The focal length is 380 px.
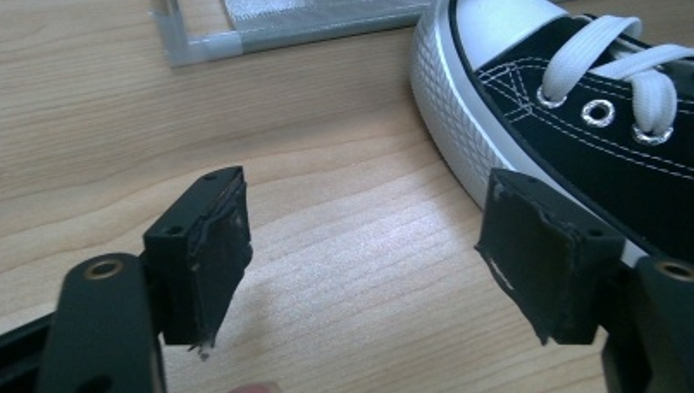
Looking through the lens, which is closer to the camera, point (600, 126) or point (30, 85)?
point (600, 126)

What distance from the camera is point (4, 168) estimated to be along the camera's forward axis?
14.2 cm

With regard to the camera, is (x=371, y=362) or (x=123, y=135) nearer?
(x=371, y=362)

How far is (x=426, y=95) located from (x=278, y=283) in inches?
3.94

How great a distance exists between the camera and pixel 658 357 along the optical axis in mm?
55

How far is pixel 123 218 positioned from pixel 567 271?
142mm

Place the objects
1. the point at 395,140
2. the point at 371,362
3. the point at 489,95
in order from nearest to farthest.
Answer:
the point at 371,362
the point at 489,95
the point at 395,140

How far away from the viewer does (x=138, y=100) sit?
16.5 centimetres

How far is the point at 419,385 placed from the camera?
11.9 centimetres

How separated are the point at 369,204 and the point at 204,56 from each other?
0.355 feet

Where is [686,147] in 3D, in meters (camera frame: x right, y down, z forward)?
(0.105, -0.015, 0.116)

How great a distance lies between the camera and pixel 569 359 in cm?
12.9

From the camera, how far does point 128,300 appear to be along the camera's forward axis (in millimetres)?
61

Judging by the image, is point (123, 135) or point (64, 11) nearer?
point (123, 135)

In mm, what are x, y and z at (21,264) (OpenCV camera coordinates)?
(-111, 23, 125)

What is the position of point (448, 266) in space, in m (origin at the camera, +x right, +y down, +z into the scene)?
(0.038, 0.026, 0.141)

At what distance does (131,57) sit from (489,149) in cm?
16.8

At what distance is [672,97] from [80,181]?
208mm

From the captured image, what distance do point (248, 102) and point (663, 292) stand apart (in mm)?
158

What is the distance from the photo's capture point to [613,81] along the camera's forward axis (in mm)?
128

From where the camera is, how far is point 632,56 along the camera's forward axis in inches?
5.19

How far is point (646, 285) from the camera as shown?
6.3cm

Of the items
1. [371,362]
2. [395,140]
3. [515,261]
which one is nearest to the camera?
[515,261]
